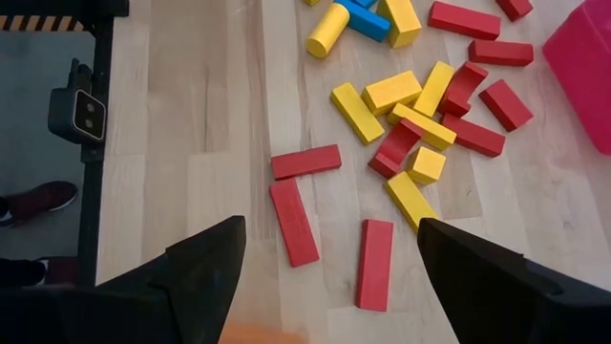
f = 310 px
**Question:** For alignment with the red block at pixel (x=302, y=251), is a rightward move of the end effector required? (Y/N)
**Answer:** N

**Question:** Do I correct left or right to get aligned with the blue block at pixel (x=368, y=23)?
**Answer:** right

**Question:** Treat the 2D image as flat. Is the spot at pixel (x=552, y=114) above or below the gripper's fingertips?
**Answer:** above

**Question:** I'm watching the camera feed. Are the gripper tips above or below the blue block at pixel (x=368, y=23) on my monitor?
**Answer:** below

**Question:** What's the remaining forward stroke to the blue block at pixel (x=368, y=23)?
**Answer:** 32.1 cm

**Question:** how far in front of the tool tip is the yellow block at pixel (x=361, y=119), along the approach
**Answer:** 25.6 cm

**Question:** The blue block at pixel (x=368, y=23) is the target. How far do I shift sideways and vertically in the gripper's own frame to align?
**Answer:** 6.4 cm to the right, 9.5 cm up

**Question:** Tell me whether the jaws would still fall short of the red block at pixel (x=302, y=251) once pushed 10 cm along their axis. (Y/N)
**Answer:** Y

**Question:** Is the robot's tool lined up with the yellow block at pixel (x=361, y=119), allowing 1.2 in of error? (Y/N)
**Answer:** N

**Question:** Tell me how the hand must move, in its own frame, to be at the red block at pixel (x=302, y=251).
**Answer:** 1.5 cm to the left, 13.1 cm down, 17.5 cm forward

